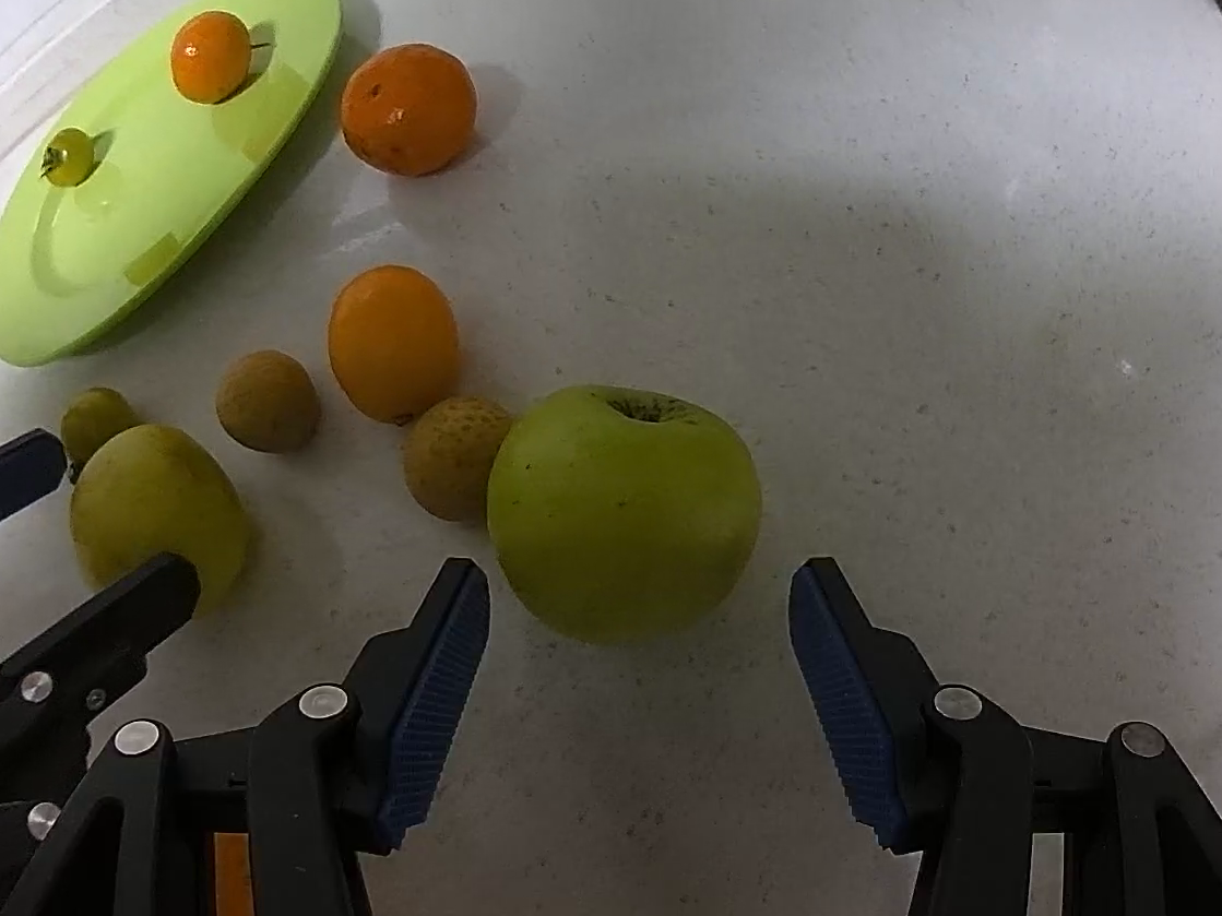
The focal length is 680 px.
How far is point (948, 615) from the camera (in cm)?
13.1
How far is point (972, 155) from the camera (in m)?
0.178
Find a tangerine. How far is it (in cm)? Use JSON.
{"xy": [408, 109], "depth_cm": 17.1}
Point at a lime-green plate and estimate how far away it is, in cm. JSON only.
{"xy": [83, 283], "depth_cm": 20.3}
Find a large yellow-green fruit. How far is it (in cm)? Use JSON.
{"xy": [158, 511], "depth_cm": 12.0}
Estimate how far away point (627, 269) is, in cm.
17.5
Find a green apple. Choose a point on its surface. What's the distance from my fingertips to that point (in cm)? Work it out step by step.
Where the fingertips would meet: pixel (644, 576), depth: about 12.9 cm
Green apple: pixel (625, 511), depth: about 10.4 cm
Forward = object depth - fingertip depth = 10.4 - 12.9 = -2.5 cm
Right of the fingertips: about -0.3 cm
Down from the fingertips: about -1.8 cm
Straight-line distance = sqrt(forward^2 + right^2 + down^2) = sqrt((-2.5)^2 + (-0.3)^2 + (-1.8)^2) = 3.1 cm
